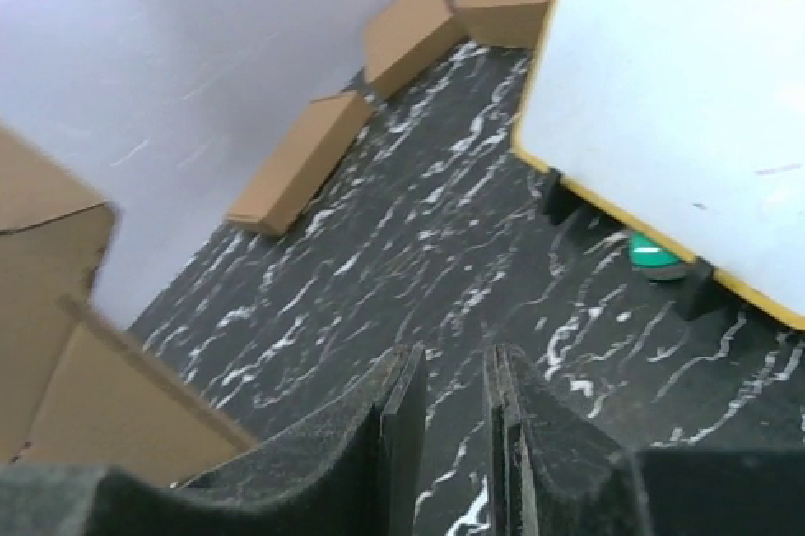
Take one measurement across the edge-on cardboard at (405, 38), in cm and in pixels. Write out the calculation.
Actual span ≈ 13.2 cm
Endpoints: (366, 70), (449, 3)
Span in the image = √((449 - 366)² + (70 - 3)²) = 107 px
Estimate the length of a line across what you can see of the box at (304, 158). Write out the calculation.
Actual span ≈ 20.7 cm
Endpoints: (252, 229), (354, 92)
Span in the image = √((354 - 252)² + (229 - 92)²) = 171 px
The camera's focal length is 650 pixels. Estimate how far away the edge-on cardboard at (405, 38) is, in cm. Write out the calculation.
Depth = focal length × actual span / span in the image = 650 × 13.2 / 107 = 80.2 cm
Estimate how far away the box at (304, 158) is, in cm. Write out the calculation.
Depth = focal length × actual span / span in the image = 650 × 20.7 / 171 = 78.7 cm
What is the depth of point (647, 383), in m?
0.343
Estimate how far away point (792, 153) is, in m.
0.290
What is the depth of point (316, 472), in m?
0.073
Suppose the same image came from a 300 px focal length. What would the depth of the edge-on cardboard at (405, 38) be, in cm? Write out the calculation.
Depth = focal length × actual span / span in the image = 300 × 13.2 / 107 = 37.0 cm
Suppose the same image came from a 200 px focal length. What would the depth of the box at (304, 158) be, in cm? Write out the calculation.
Depth = focal length × actual span / span in the image = 200 × 20.7 / 171 = 24.2 cm
